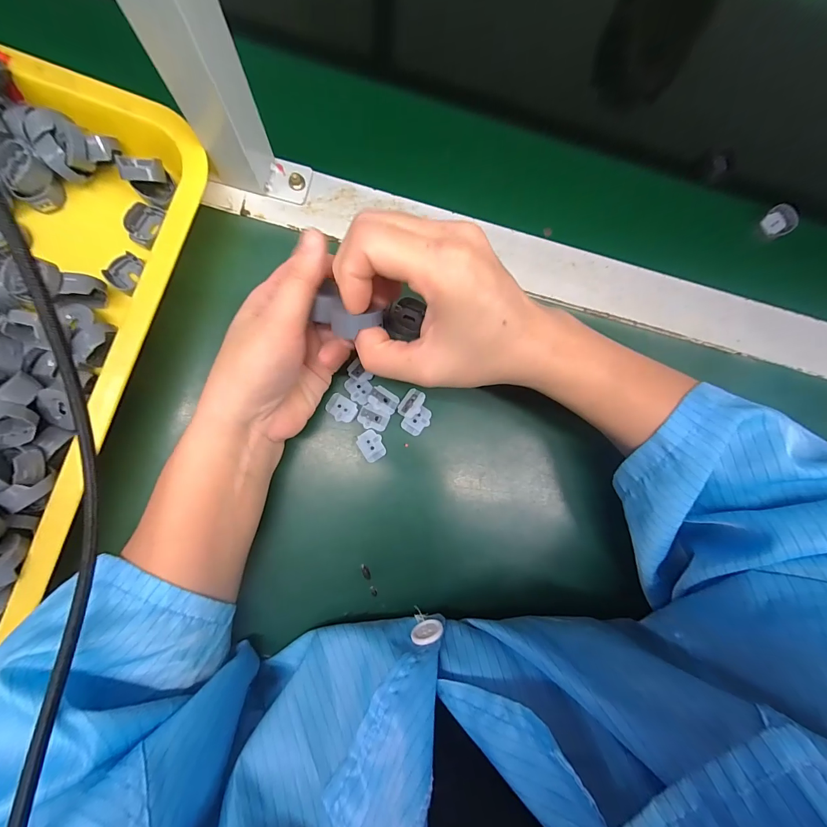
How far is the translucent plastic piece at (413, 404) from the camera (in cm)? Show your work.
Opposite edges: (417, 389), (403, 416)
Actual span ~ 2.2 cm
Apparent span = sqrt((417 - 403)**2 + (416 - 389)**2) = 30 px
Focal length ~ 360 px
Distance = focal length * actual span / apparent span = 360 * 2.2 / 30 = 26.4 cm
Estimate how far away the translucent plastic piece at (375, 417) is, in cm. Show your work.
Opposite edges: (358, 414), (387, 425)
Actual span ~ 2.2 cm
Apparent span = sqrt((387 - 358)**2 + (425 - 414)**2) = 31 px
Distance = focal length * actual span / apparent span = 360 * 2.2 / 31 = 25.5 cm
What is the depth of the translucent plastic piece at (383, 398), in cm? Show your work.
Opposite edges: (369, 394), (397, 407)
Actual span ~ 2.2 cm
Apparent span = sqrt((397 - 369)**2 + (407 - 394)**2) = 31 px
Distance = focal length * actual span / apparent span = 360 * 2.2 / 31 = 25.5 cm
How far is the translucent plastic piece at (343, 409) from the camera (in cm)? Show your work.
Opposite edges: (328, 400), (355, 417)
Actual span ~ 2.3 cm
Apparent span = sqrt((355 - 328)**2 + (417 - 400)**2) = 32 px
Distance = focal length * actual span / apparent span = 360 * 2.3 / 32 = 25.9 cm
